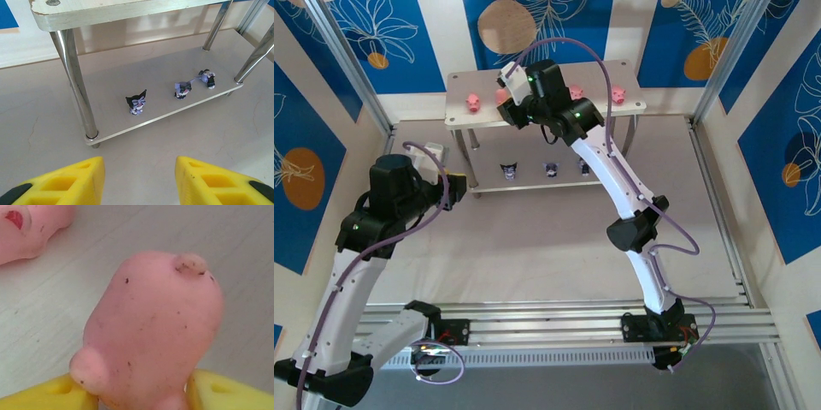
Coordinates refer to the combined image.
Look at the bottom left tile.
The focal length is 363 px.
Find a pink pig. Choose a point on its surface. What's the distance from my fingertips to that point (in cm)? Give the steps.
Where the fingertips would meet: pixel (142, 387), depth ~ 9.4 cm
Pink pig: pixel (153, 332), depth ~ 7.7 cm
Ahead = object depth - fingertip depth = 7.7 - 9.4 = -1.7 cm
Right of the fingertips ~ 0.2 cm
Down from the fingertips ~ -1.8 cm
Distance = sqrt(ahead**2 + right**2 + down**2) = sqrt((-1.7)**2 + 0.2**2 + (-1.8)**2) = 2.5 cm
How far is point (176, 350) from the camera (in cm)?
7.7
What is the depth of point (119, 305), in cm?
7.9
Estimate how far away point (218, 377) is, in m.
0.085
